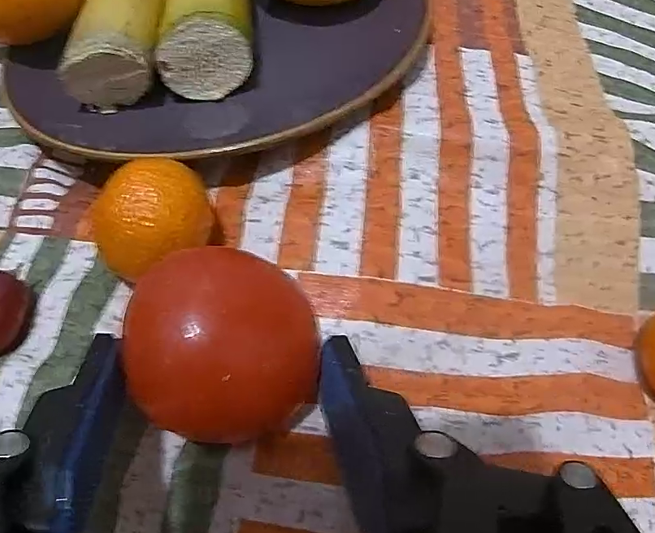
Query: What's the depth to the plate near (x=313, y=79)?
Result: 0.174 meters
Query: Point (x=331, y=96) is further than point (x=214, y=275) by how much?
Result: 0.057 meters
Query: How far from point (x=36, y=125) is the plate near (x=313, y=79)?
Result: 0.104 meters
